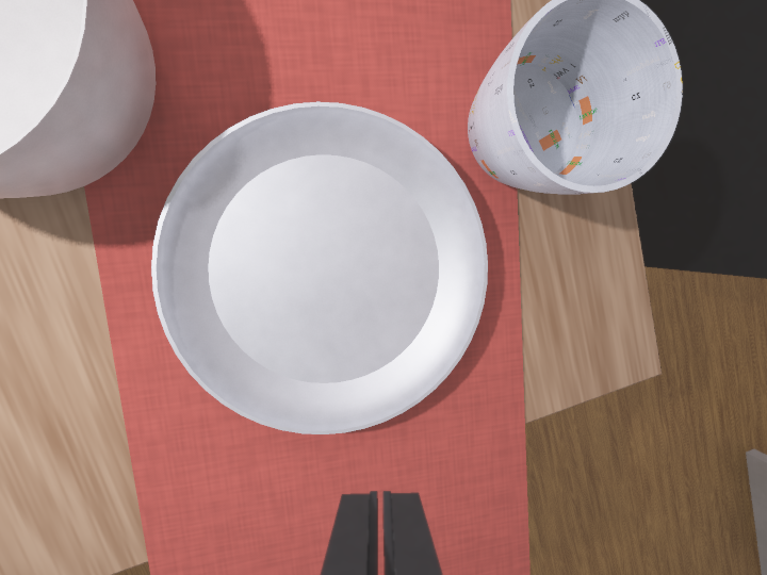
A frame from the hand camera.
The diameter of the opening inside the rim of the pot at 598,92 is 3.8 inches.
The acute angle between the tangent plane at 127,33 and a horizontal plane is 88°.
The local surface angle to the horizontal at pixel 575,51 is 81°.
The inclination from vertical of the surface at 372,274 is 90°.
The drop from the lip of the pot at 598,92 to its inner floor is 2.9 inches.
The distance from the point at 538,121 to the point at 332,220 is 6.2 inches.
